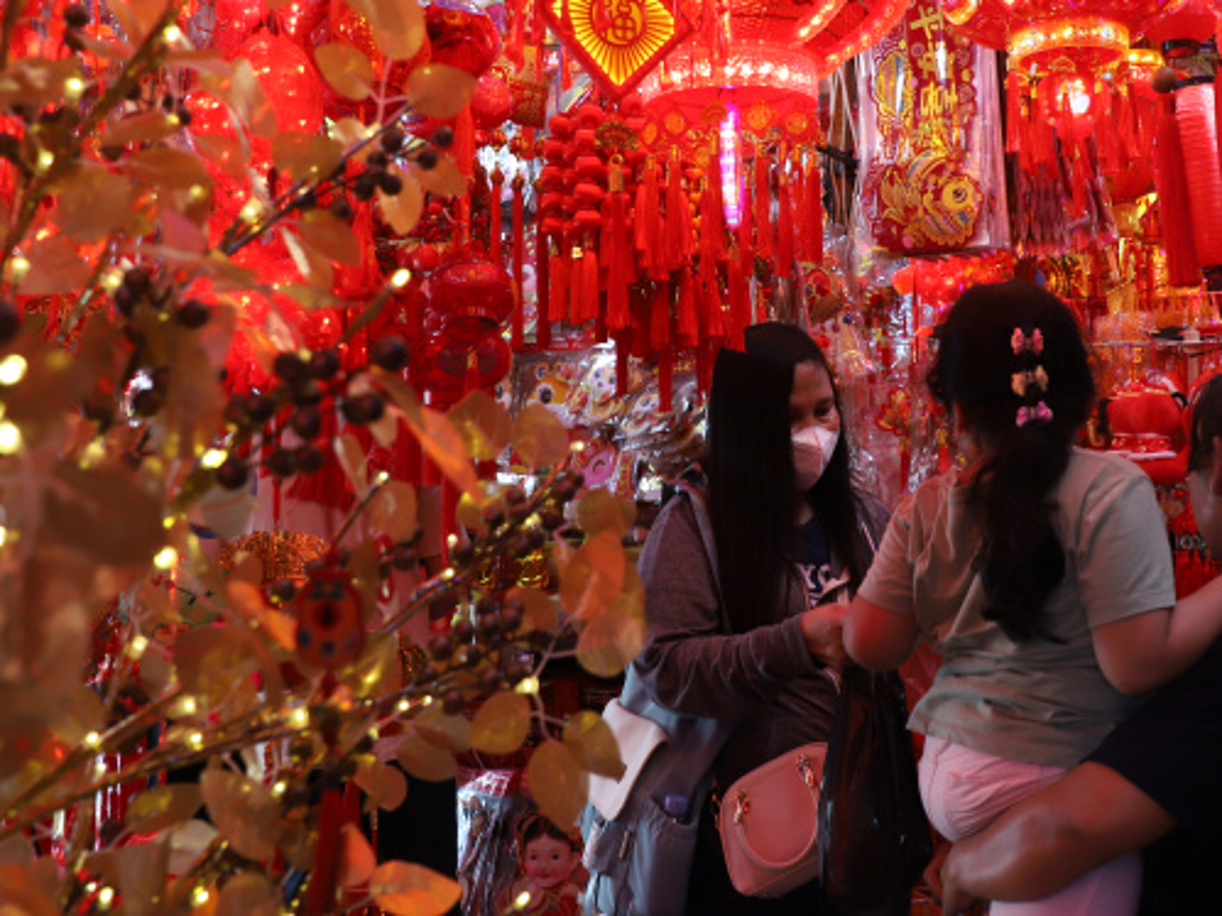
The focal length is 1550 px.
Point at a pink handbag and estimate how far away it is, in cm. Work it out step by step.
Pixel: (775, 824)
Endpoints: (753, 897), (799, 748)
Apparent size = sqrt((799 - 753)^2 + (897 - 748)^2) = 156 px
True size: about 18.3 cm
Depth = focal length * true size / apparent size = 1550 * 18.3 / 156 = 181.8 cm
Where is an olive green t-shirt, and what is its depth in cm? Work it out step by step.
Pixel: (1061, 657)
Endpoints: (934, 738), (1130, 464)
Apparent size = sqrt((1130 - 934)^2 + (738 - 464)^2) = 337 px
True size: about 34.4 cm
Depth = focal length * true size / apparent size = 1550 * 34.4 / 337 = 158.2 cm
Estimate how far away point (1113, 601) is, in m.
1.541
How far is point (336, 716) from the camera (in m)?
0.959
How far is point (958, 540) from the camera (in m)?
1.633
